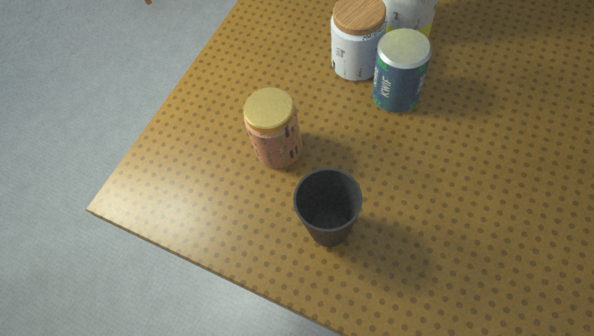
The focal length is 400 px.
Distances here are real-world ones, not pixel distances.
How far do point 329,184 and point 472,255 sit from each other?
0.208 metres

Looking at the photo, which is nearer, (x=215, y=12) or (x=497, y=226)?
(x=497, y=226)

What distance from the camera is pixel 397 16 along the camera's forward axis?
636mm

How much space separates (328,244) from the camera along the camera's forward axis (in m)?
0.524

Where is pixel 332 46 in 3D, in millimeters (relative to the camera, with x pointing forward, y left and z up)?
(635, -56, 193)

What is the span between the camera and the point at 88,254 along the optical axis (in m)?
1.385

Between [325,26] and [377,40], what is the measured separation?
16.8 centimetres

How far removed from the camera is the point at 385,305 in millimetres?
500

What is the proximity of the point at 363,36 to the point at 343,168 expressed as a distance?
194 millimetres

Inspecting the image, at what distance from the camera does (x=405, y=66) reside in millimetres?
535

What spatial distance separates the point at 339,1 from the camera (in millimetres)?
594

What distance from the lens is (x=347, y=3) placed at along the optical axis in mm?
591

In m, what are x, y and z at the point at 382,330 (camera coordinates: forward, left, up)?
(0.487, -0.104, -0.198)

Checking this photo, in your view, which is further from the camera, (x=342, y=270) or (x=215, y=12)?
(x=215, y=12)

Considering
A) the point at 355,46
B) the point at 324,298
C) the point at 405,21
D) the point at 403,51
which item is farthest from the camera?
the point at 405,21

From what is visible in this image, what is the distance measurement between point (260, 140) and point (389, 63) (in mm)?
203

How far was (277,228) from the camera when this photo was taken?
0.561 metres
